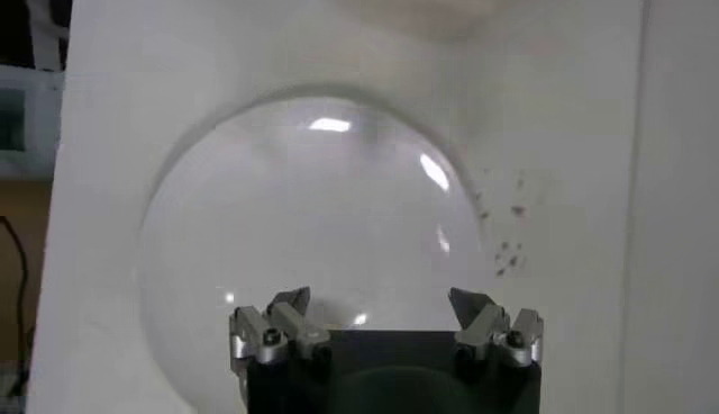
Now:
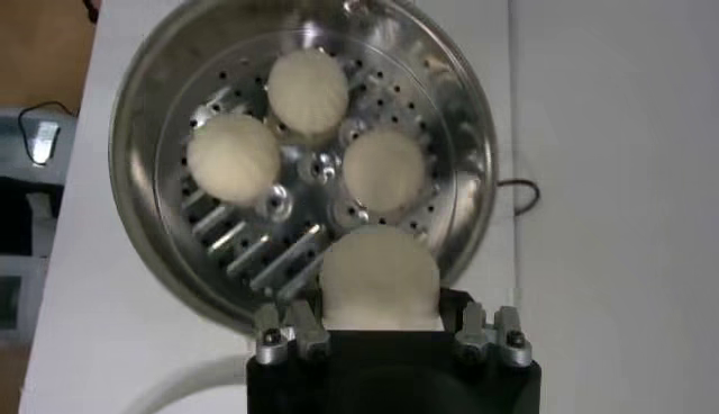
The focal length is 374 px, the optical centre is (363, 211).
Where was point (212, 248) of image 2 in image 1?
out of view
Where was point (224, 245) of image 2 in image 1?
out of view
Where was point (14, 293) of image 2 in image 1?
[18, 110]
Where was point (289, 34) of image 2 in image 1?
out of view
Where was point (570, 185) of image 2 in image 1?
out of view
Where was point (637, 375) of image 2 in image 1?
out of view
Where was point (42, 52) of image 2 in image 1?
out of view
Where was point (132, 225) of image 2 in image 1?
out of view
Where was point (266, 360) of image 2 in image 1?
on the gripper
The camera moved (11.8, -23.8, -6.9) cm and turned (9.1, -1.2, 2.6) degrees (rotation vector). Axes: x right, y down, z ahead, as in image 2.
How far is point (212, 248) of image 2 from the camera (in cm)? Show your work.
Match in image 1: out of view, so can't triangulate
Depth by eye ≈ 32.5 cm
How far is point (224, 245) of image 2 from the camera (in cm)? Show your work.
Match in image 1: out of view, so can't triangulate
Depth by eye ≈ 32.7 cm
